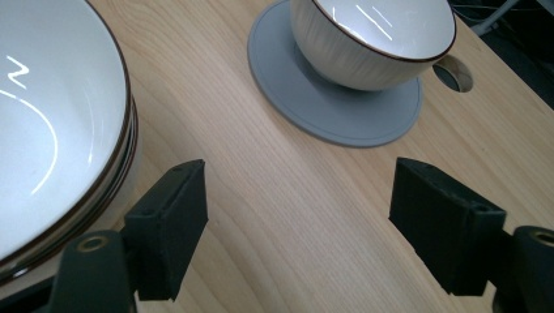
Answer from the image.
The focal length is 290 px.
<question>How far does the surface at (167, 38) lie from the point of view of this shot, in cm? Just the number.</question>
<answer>21.3</answer>
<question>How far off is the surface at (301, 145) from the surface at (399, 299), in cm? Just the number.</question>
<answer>11.9</answer>
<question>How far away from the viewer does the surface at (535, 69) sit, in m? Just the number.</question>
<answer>1.788</answer>
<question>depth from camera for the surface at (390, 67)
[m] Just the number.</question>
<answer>0.171</answer>
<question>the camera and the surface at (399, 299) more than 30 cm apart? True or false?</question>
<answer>false</answer>
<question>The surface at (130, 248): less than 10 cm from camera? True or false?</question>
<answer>true</answer>
